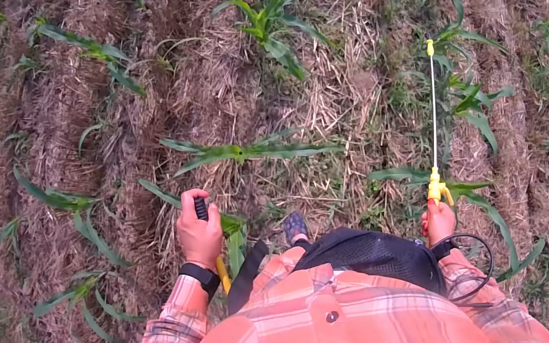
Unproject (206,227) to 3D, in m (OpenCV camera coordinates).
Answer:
(-0.107, 0.087, 0.453)

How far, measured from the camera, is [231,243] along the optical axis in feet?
3.137

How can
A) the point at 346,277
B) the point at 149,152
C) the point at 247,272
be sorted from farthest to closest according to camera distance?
the point at 149,152 → the point at 247,272 → the point at 346,277

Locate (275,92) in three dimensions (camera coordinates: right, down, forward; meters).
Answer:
(0.000, -0.349, 1.307)

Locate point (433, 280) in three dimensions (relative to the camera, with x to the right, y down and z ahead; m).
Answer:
(0.214, 0.161, 0.361)

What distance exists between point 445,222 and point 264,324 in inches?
16.67

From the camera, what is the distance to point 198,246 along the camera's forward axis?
0.444 m

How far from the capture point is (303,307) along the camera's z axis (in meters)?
0.261

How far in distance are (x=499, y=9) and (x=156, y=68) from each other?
1.874 meters

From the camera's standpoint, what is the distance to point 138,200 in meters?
1.131

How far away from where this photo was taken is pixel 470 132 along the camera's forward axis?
3.980 ft

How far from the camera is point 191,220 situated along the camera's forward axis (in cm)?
45.0

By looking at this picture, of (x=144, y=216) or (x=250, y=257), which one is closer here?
(x=250, y=257)

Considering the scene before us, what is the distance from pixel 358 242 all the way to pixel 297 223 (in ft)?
2.780

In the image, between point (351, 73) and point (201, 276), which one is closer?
point (201, 276)

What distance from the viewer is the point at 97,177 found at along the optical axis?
127.7 centimetres

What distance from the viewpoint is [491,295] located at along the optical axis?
1.063ft

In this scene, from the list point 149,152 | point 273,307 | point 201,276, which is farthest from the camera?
point 149,152

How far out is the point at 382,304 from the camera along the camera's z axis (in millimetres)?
239

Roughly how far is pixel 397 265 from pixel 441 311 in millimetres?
128

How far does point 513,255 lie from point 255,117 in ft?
3.791

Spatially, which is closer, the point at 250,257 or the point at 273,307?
the point at 273,307

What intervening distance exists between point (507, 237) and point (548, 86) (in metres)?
1.234
